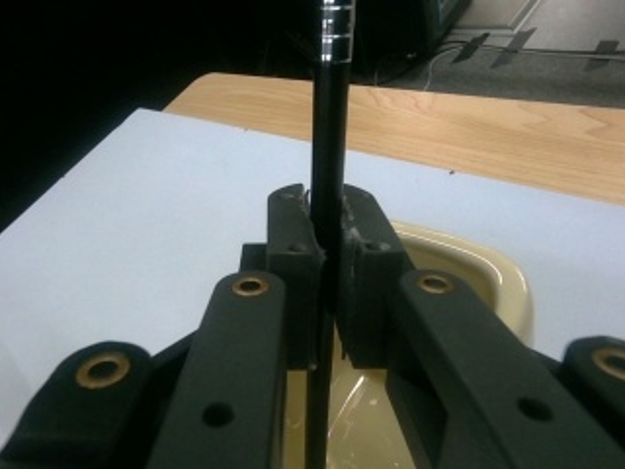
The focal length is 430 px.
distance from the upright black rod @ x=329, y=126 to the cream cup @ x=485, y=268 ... 0.06 m
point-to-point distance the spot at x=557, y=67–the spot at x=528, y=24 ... 0.29 m
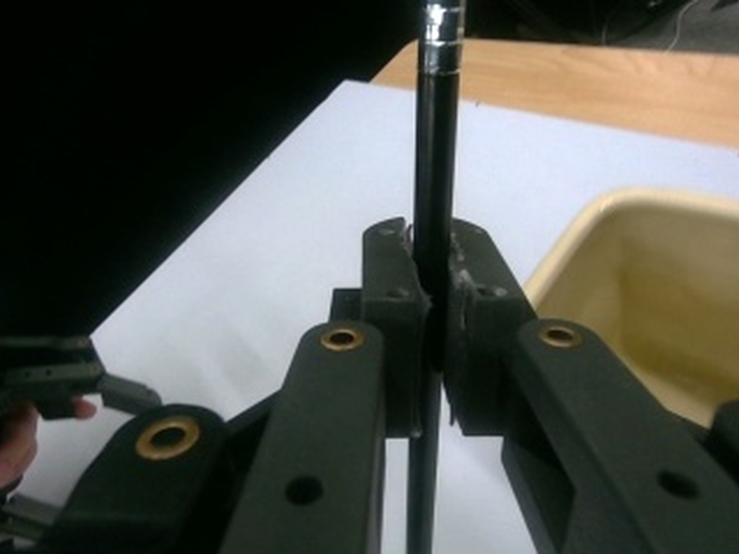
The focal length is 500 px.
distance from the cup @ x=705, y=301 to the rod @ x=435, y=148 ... 0.15 m
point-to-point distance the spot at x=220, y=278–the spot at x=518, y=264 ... 0.27 m
